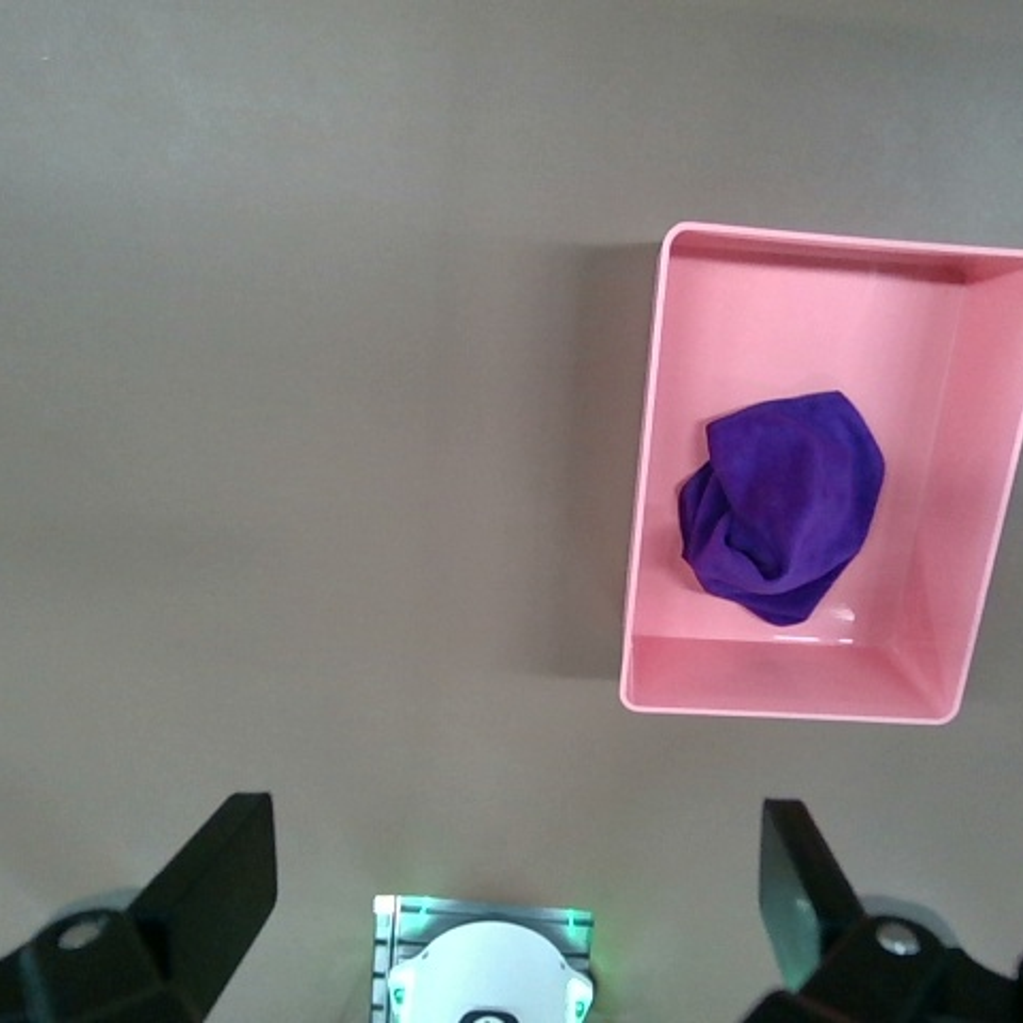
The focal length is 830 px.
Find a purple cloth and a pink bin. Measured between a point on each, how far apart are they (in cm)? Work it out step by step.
Purple cloth: at (776, 510), depth ≈ 57.5 cm
Pink bin: at (928, 331), depth ≈ 59.1 cm
Offset in the image plane ≈ 17.2 cm
Depth offset = 59.1 - 57.5 = 1.6 cm
Total distance = √(offset in the image plane² + depth offset²) = √(17.2² + 1.6²) = 17.3 cm
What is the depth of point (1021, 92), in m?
0.544
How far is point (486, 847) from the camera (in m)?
0.717
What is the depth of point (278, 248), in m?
0.560
